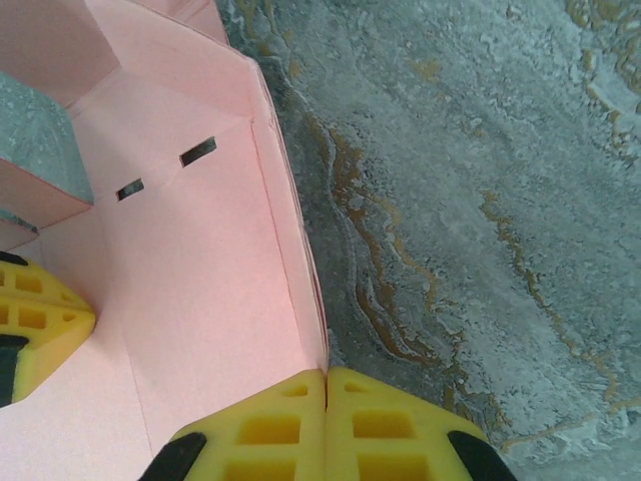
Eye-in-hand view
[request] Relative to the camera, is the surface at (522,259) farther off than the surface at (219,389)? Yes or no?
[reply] No.
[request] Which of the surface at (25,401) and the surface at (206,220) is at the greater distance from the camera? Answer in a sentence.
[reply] The surface at (25,401) is the more distant one.
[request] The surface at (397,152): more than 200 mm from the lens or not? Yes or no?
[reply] No.
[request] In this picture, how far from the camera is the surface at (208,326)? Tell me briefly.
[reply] Roughly 153 mm.
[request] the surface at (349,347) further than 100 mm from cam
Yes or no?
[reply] Yes.
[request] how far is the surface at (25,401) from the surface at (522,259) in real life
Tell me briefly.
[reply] 244 mm
